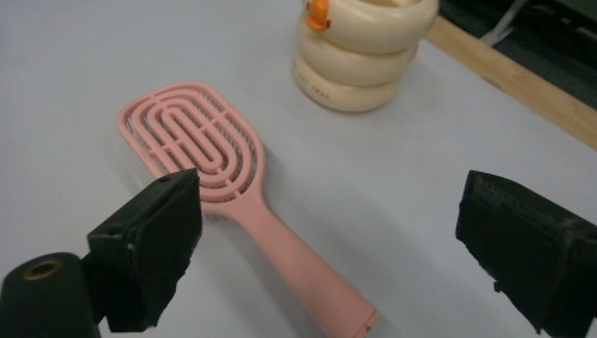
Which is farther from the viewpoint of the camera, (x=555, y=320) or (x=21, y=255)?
(x=21, y=255)

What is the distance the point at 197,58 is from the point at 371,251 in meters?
0.234

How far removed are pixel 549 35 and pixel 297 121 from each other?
189.2cm

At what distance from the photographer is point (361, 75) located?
0.776 ft

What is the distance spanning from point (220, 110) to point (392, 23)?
134 millimetres

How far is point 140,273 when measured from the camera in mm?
62

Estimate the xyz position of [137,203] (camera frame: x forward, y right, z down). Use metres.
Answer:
(0.071, -0.038, 0.008)

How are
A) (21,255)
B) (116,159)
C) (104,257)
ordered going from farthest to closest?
1. (116,159)
2. (21,255)
3. (104,257)

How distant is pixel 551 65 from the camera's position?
1.415m

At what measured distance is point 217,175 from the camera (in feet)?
0.657

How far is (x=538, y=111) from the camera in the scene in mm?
344

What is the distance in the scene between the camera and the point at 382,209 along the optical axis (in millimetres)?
235

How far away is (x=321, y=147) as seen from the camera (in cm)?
25.7

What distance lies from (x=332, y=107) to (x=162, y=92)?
140mm

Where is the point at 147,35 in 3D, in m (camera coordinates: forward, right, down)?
(0.300, -0.149, -0.131)

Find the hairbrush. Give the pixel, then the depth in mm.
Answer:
[211, 175], 201 mm

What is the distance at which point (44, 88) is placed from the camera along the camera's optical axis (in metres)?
0.253

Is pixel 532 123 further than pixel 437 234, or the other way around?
pixel 532 123
